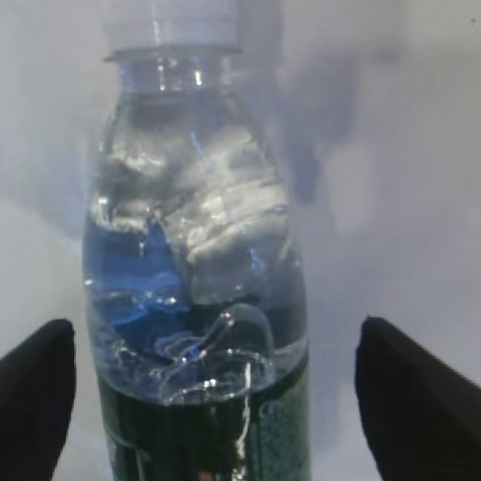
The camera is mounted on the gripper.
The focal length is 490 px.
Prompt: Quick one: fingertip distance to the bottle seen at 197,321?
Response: ~1.1 cm

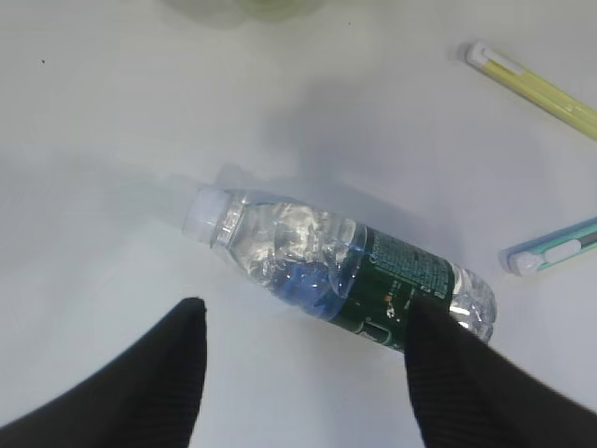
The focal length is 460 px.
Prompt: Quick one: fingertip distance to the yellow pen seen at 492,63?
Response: ~26.4 cm

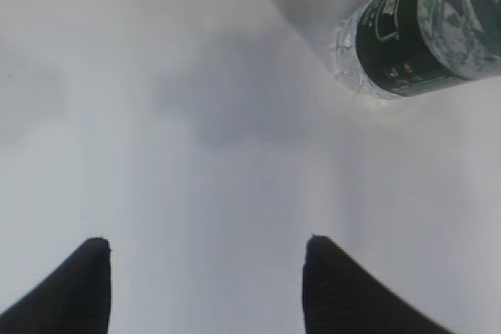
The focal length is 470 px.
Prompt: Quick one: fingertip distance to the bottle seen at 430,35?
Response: ~13.9 cm

